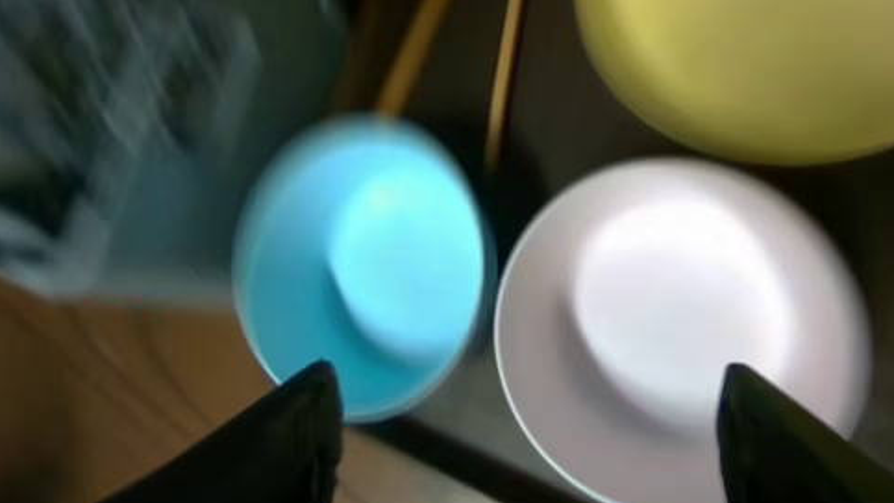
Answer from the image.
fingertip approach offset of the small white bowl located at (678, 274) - 14.2 centimeters
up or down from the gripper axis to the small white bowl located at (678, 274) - down
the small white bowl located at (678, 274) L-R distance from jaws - right by 6.4 centimeters
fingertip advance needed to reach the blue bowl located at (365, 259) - 19.0 centimeters
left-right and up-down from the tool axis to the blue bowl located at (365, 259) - left by 8.0 centimeters, down by 8.4 centimeters
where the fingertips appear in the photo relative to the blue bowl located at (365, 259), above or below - below
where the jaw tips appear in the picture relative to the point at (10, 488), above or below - above
